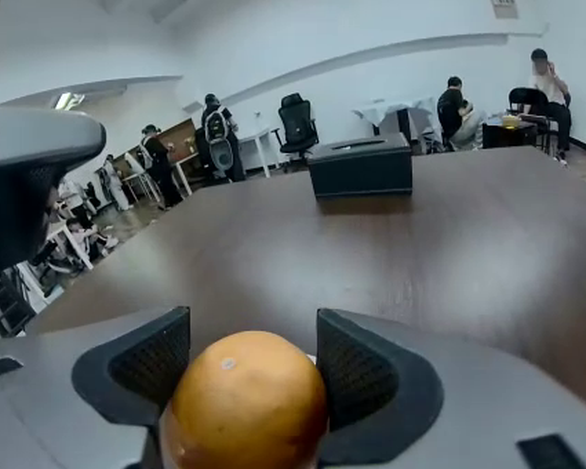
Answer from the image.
Question: What's the range from the camera to the surface at column 120, row 36 in m? Digits only.
Answer: 1.56

Question: I want to know how far the surface at column 389, row 111 is from the camera. (in m) Digits only.
Answer: 2.05

Question: does the surface at column 306, row 261 exceed 0.8 m in distance from the camera
Answer: no

Question: How much distance separates the camera from the surface at column 150, row 231 in m? Digits only.
Answer: 0.60

Question: Where along the depth axis is the surface at column 166, row 66, counting from the camera in m? Digits only.
Answer: 2.45

Question: For this image, determine the depth of the surface at column 214, row 51. (in m) Digits only.
Answer: 2.66

Question: distance from camera to the surface at column 305, row 50 in m? Digits only.
Answer: 2.50

